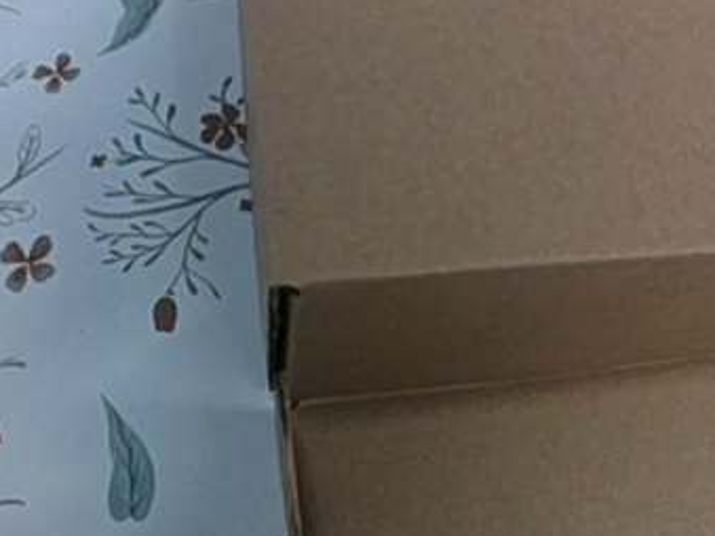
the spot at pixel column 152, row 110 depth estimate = 7 inches
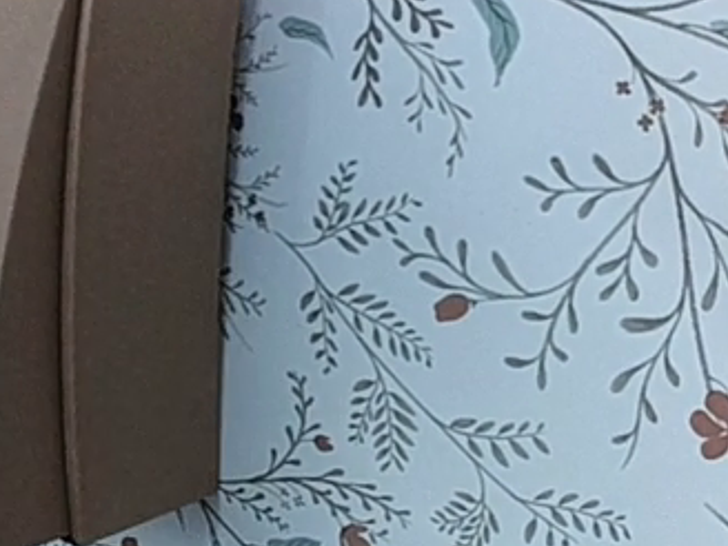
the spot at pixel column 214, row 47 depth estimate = 9 inches
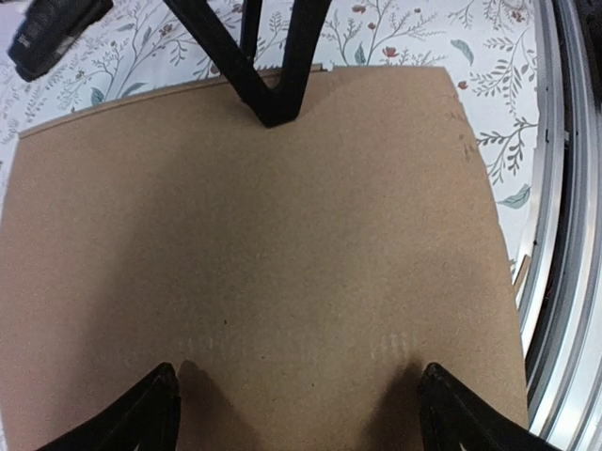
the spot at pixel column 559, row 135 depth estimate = 7 inches
